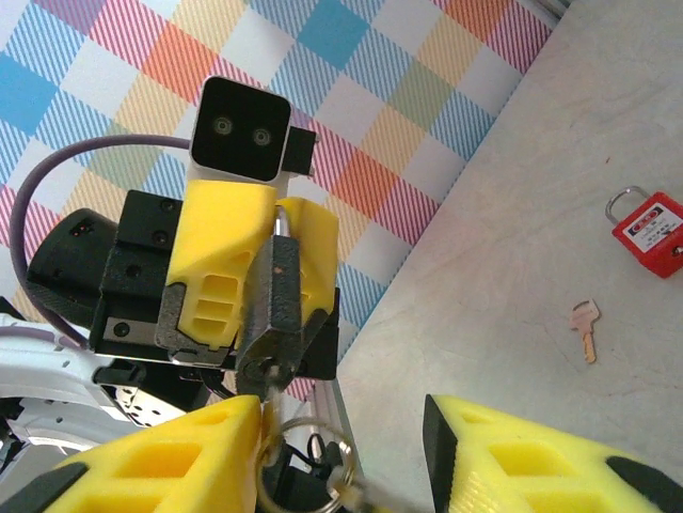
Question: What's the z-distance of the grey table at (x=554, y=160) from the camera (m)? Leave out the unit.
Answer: 0.452

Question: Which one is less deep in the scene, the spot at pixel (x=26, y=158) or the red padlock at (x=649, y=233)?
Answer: red padlock at (x=649, y=233)

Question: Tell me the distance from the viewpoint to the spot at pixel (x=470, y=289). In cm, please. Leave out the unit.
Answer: 46.4

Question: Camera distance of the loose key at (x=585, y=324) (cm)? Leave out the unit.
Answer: 29.7

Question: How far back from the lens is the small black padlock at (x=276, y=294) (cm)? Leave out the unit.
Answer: 9.2

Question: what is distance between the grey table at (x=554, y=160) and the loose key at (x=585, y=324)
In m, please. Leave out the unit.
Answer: 0.225

